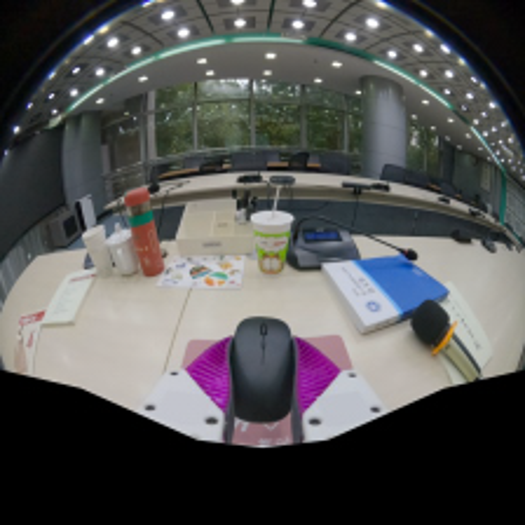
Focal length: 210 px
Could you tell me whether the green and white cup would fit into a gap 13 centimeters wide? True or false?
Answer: true
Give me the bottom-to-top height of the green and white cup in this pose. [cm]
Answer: approximately 13.4 centimeters
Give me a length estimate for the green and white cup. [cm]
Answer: approximately 13.7 centimeters
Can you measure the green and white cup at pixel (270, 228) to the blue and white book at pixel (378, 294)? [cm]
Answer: approximately 26.1 centimeters
